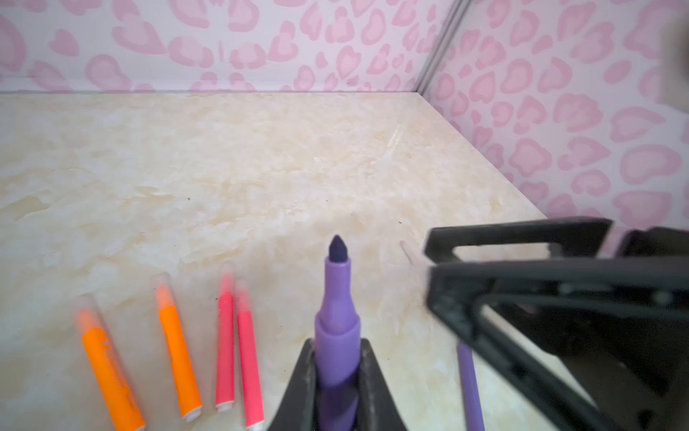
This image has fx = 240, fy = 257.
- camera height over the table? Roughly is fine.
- It's 293 mm up.
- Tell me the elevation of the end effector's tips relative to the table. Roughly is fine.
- The tips are 191 mm up.
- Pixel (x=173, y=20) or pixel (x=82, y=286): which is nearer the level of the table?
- Pixel (x=82, y=286) is lower.
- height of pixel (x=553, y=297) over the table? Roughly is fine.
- It's 246 mm up.
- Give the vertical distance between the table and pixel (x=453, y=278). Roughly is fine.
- It's 234 mm up.
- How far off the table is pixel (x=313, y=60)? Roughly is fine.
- It's 52 mm up.
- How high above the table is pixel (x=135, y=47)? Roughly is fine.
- It's 55 mm up.
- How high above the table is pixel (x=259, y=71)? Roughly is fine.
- It's 24 mm up.
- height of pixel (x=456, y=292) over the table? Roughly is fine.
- It's 231 mm up.
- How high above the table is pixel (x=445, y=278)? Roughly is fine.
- It's 232 mm up.
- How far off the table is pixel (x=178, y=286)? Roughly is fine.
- Its height is 0 mm.
